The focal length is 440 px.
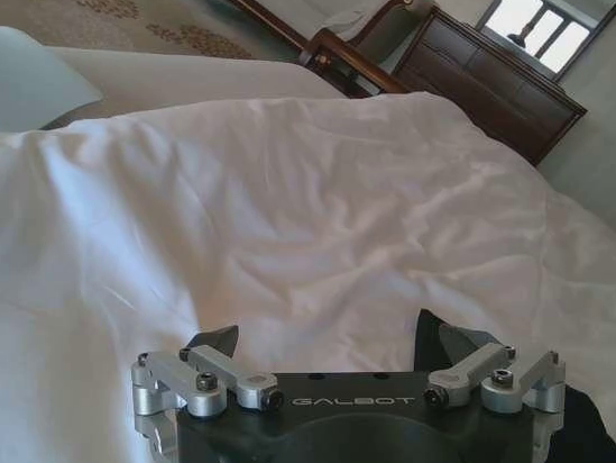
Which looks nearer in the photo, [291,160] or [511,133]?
[291,160]

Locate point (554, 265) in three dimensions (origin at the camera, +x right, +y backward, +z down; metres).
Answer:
(0.427, -0.753, 0.059)

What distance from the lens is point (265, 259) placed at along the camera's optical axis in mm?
384

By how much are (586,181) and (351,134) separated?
3.096 m

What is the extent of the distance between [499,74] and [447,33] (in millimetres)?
431

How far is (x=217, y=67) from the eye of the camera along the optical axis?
1176mm

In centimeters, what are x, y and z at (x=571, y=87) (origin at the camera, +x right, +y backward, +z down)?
(181.2, -299.0, -99.1)

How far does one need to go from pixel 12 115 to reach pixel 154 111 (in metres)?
0.292

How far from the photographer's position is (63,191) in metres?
0.286

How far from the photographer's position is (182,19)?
2.777m

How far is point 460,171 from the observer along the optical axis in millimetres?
950

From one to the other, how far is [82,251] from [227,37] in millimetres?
3028

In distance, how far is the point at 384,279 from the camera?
1.417 feet

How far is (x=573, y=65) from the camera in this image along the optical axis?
116.06 inches

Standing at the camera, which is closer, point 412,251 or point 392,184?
point 412,251

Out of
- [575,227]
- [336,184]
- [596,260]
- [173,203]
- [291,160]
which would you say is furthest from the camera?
[575,227]

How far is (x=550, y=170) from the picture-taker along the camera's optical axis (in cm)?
318.6

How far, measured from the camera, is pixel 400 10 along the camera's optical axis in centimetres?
273.2

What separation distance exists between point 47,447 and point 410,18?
3152 millimetres

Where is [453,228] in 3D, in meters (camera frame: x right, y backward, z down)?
(0.216, -0.652, -0.004)

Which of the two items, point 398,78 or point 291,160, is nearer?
point 291,160

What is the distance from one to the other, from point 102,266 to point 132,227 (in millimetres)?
32

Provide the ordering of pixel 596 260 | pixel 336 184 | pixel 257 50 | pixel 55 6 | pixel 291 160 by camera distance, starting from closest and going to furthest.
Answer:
pixel 291 160, pixel 336 184, pixel 596 260, pixel 55 6, pixel 257 50
